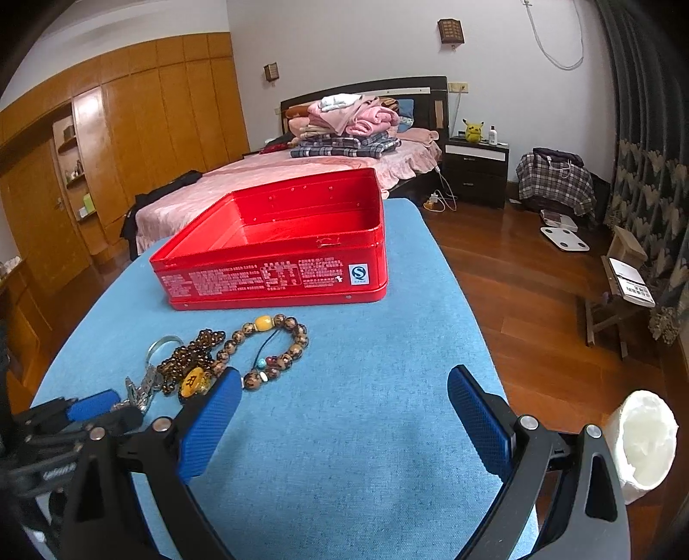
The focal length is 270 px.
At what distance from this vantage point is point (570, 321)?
2.530 feet

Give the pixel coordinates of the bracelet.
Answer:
(280, 345)

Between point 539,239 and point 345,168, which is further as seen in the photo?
point 539,239

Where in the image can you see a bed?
[302,172]

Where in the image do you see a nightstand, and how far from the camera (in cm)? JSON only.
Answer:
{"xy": [476, 168], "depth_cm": 157.9}

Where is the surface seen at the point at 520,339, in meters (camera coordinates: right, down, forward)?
(0.613, 0.158, 0.769)

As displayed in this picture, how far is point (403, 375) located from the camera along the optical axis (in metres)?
0.17

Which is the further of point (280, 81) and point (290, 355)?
point (280, 81)

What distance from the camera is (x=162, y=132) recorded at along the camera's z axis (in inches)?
85.08

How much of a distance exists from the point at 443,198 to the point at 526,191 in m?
0.67

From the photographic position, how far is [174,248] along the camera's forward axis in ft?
0.89

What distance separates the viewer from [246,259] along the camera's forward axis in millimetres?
213

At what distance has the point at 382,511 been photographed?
0.10 m

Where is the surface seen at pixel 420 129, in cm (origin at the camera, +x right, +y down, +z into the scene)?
(63.2, -136.2, 183.0)

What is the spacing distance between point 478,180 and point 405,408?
1957 mm

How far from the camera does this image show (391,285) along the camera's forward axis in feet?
0.82

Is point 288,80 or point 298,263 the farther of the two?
point 288,80

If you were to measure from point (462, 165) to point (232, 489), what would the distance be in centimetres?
205.8

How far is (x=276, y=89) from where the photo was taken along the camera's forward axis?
2.46m

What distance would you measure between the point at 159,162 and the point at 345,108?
258.2 cm
